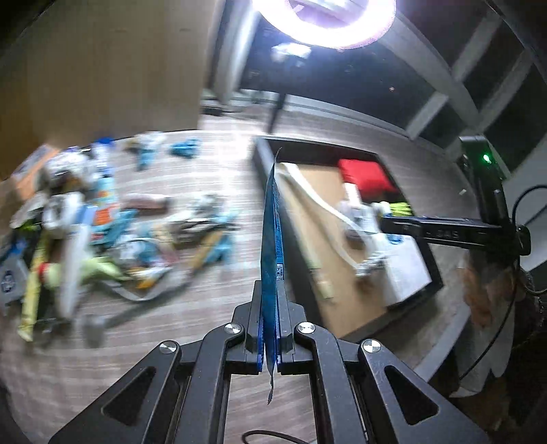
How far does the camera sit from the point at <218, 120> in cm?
I'd say 39.9 centimetres.

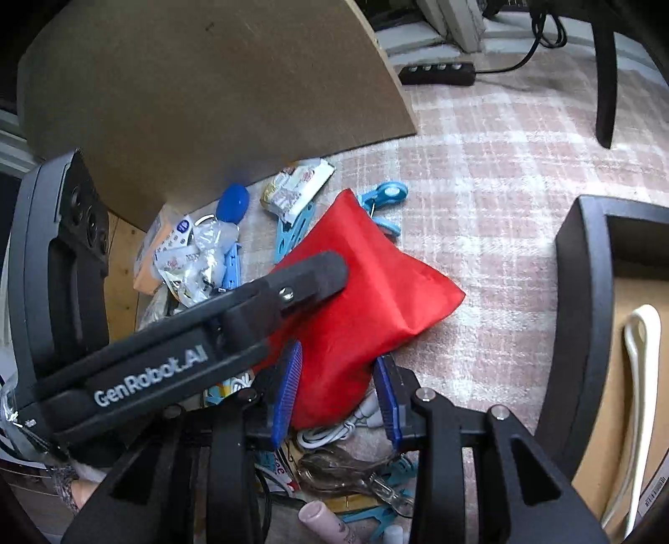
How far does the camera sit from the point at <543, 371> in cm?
I'd say 8.5 centimetres.

